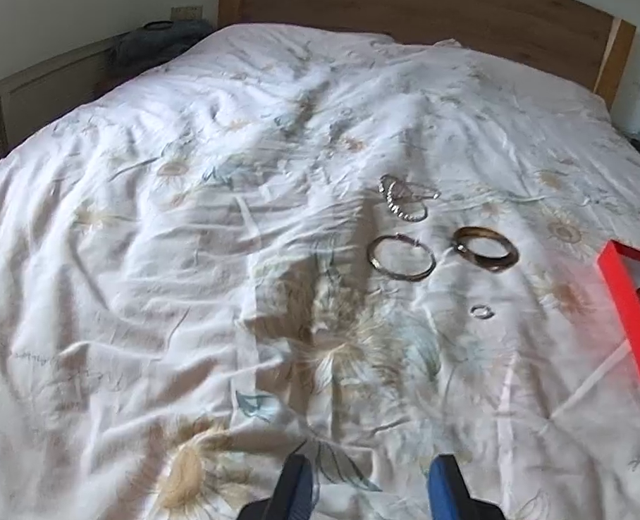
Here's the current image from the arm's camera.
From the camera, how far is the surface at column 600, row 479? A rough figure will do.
About 25 centimetres from the camera.

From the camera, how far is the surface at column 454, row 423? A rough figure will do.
About 29 centimetres from the camera.

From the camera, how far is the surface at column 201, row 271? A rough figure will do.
About 39 centimetres from the camera.

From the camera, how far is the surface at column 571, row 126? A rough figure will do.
About 116 centimetres from the camera.

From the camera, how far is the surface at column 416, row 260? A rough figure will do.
About 45 centimetres from the camera.

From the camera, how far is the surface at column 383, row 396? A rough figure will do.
About 30 centimetres from the camera.

